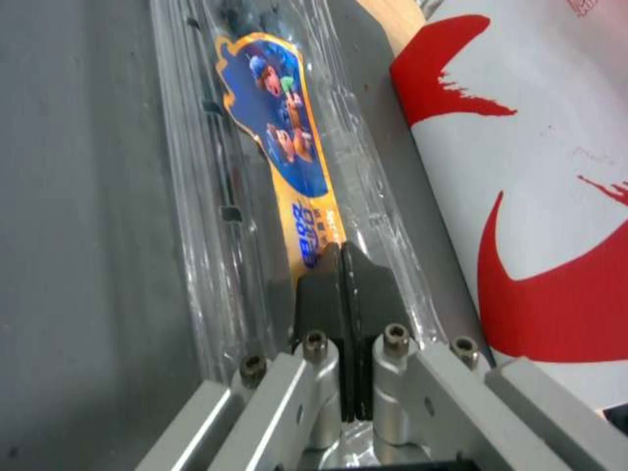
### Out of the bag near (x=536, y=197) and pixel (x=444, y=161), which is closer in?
That would be the bag near (x=536, y=197).

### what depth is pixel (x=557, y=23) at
Somewhere near 9.2 inches.

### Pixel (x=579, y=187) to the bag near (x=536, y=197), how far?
They're about 1.0 inches apart.

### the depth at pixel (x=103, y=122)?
4.6 inches or so.

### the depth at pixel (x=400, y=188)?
Close to 10.1 inches.

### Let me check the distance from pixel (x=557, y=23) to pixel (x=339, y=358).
My estimate is 10.4 inches.

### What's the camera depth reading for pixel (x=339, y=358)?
Roughly 4.0 inches from the viewpoint.

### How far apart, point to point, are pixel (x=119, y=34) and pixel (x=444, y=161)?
About 10.3 inches.

